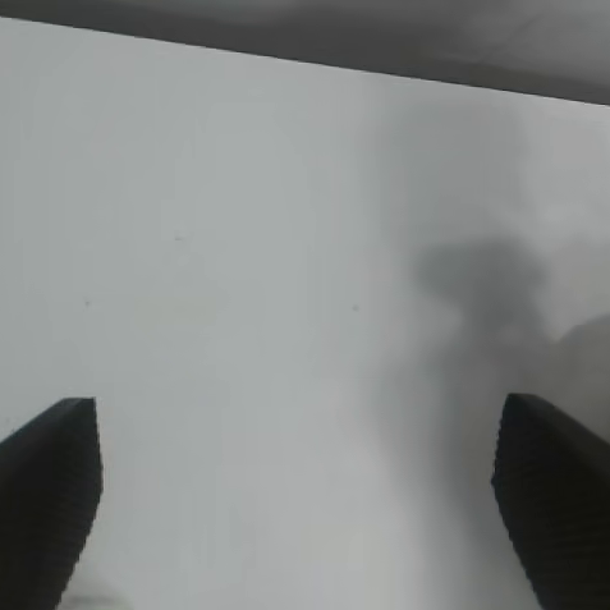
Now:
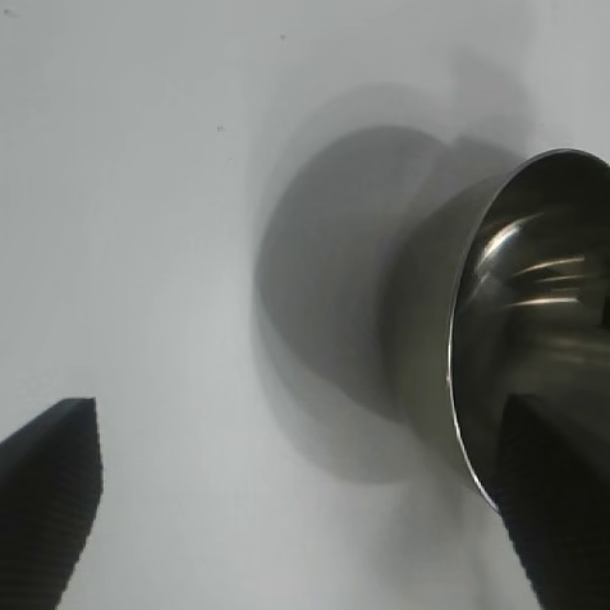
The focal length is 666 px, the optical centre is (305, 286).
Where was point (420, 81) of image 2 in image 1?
[548, 235]
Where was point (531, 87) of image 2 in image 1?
out of view
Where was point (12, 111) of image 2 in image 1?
[189, 316]
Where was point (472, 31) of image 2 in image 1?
[594, 181]
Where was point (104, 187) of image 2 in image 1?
[266, 371]
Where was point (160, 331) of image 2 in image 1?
[323, 504]
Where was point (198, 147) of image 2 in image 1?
[345, 325]
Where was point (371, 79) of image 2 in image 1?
[500, 241]
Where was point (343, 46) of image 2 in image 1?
[469, 215]
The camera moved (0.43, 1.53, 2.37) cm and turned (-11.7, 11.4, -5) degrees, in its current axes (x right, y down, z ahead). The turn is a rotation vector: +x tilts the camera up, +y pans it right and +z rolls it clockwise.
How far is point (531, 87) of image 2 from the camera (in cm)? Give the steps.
In image 1: out of view, so can't triangulate
Estimated depth ≈ 48.0 cm
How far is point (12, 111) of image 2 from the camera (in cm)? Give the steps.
In image 1: (189, 316)
Lens distortion: small
With the camera's turn undone = (189, 316) rotated by (11.7, -11.4, 5) degrees = (46, 159)
Parallax in y = 159 − 111 = 48 px
Pixels from centre = 159 − 286 = -127 px
Depth = (focal length × move down − pixels from centre × move ahead) ÷ parallax = (666 × 1.53 − (-127) × 2.37) ÷ 48 = (1018.98 − (-300.99)) ÷ 48 = 1319.97 ÷ 48 = 27.5 cm
